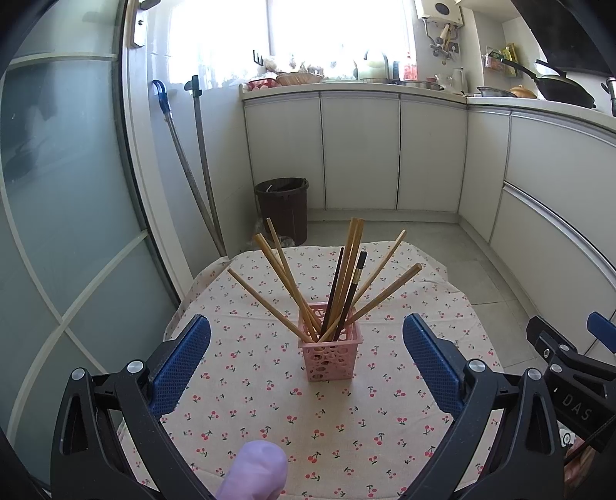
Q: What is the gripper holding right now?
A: Nothing, its jaws are open and empty.
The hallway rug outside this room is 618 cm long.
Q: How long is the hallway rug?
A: The hallway rug is 618 cm long.
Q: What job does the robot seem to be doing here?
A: It seems to be handling the sticks in the pink basket on the table.
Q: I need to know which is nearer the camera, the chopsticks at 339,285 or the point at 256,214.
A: The chopsticks at 339,285
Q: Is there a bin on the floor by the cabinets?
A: Yes, a dark one.
